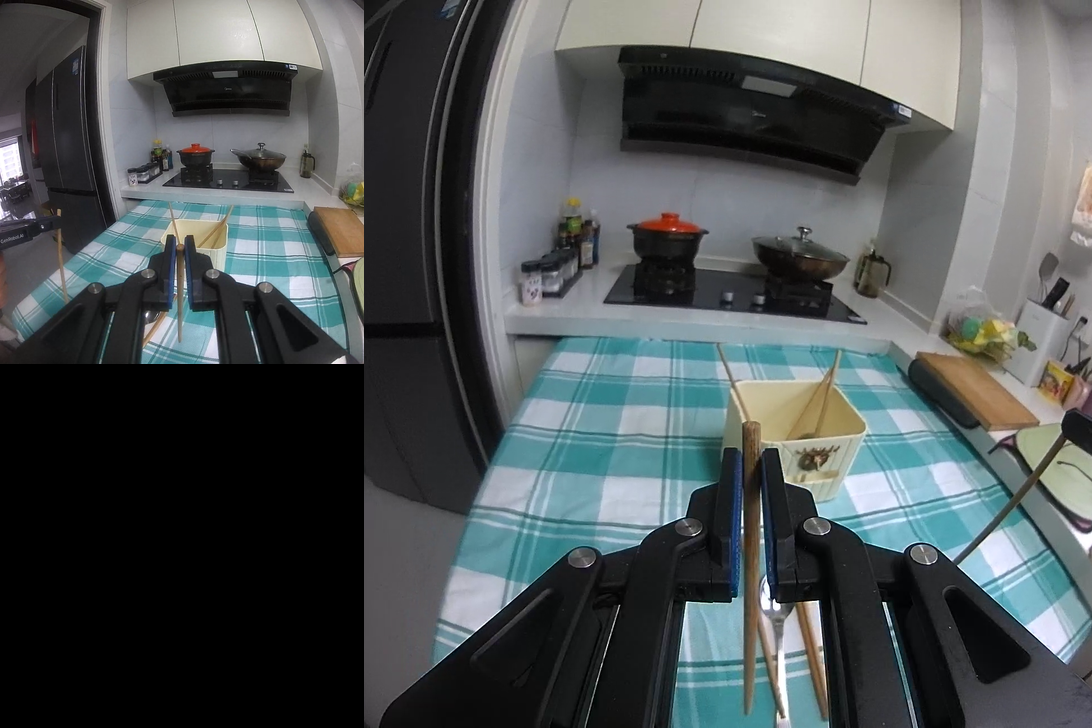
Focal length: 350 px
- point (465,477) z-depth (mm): 861
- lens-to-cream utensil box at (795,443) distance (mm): 370
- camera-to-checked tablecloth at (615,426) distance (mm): 532
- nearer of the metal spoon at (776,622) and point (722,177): metal spoon at (776,622)
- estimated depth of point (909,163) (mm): 1053
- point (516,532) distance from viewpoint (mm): 325
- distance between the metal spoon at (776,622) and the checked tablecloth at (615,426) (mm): 377
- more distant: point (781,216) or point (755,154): point (781,216)
